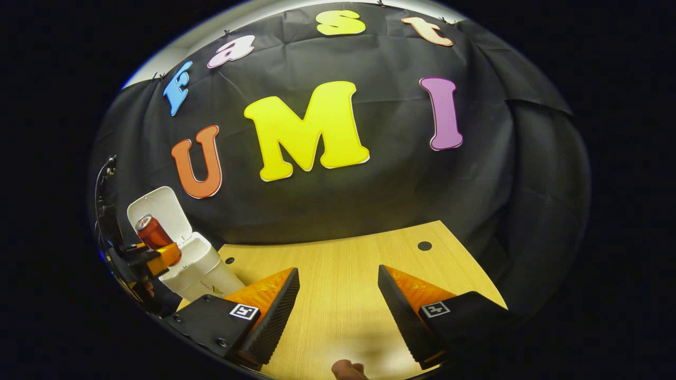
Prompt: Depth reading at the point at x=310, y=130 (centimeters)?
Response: 47.1

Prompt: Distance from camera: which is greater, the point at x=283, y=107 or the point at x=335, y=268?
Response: point at x=335, y=268

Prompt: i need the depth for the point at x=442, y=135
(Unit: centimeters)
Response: 46.6

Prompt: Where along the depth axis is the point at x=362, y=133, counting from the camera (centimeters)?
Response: 47.7

